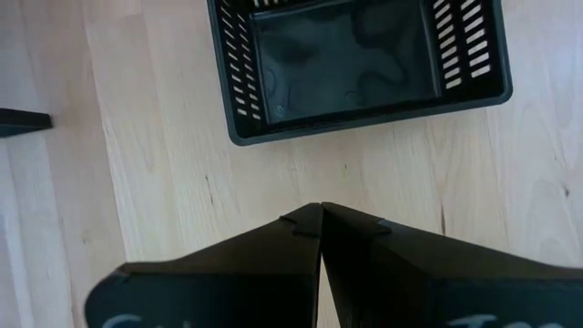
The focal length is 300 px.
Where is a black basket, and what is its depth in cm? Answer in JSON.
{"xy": [354, 63], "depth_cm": 20.9}
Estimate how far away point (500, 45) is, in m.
0.153
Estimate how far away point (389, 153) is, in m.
0.213
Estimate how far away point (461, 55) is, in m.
0.182
